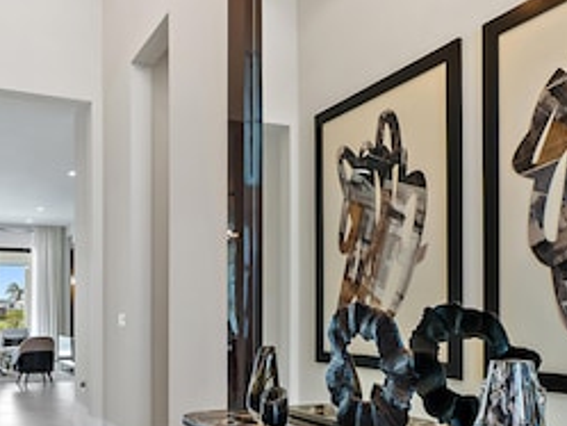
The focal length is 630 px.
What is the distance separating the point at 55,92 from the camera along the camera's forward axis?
5.30m

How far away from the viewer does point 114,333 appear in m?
4.91

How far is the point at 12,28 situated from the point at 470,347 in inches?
187

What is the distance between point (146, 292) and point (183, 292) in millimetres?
1157

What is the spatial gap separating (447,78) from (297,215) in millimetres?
895

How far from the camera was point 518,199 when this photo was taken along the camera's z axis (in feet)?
5.73

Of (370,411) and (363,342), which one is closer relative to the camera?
(370,411)

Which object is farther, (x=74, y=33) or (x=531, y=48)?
(x=74, y=33)

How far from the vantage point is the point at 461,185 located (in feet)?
6.19

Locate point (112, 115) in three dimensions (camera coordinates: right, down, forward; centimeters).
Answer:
(-144, -79, 521)

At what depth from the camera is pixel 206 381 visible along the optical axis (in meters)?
3.23

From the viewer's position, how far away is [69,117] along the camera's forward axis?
7083mm

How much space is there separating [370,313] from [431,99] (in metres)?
0.66

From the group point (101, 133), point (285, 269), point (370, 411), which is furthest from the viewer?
point (101, 133)

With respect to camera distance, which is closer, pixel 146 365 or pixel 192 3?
pixel 192 3

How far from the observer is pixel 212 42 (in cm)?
349

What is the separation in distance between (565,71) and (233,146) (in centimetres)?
170

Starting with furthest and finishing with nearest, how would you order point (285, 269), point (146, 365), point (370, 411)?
point (146, 365)
point (285, 269)
point (370, 411)

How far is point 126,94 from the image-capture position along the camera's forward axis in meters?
4.89

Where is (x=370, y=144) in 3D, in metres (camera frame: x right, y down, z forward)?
(0.27, -0.21, 2.23)

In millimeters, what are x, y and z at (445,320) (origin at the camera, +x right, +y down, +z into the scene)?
(426, 300, 1770)

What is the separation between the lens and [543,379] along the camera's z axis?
64.0 inches

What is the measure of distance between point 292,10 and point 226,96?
0.59 meters
